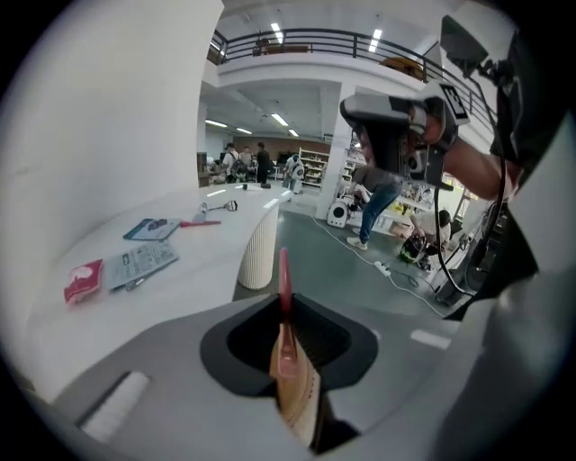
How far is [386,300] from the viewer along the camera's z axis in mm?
1027

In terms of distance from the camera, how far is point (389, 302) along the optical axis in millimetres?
1009

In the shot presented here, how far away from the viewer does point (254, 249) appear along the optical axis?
0.817 m

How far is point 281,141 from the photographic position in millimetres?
4511

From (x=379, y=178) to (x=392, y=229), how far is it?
1714 millimetres

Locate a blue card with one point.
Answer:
(151, 230)

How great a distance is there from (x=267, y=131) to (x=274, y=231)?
207.74 inches

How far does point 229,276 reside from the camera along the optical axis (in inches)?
8.34

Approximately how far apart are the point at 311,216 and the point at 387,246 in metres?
1.408

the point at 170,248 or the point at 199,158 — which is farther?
the point at 199,158

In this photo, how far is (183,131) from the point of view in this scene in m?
0.485

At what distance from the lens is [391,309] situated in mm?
945

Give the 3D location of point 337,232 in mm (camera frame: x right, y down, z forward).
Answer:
(782, 31, 2048)

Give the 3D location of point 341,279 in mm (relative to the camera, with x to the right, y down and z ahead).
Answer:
(529, 473, 1223)

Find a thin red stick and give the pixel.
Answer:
(285, 271)

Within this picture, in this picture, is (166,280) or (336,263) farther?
(336,263)

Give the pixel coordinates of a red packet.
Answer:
(84, 280)

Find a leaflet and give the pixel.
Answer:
[142,264]

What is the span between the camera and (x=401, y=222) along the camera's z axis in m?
2.269

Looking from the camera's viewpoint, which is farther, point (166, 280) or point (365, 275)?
point (365, 275)

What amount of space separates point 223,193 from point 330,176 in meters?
1.914
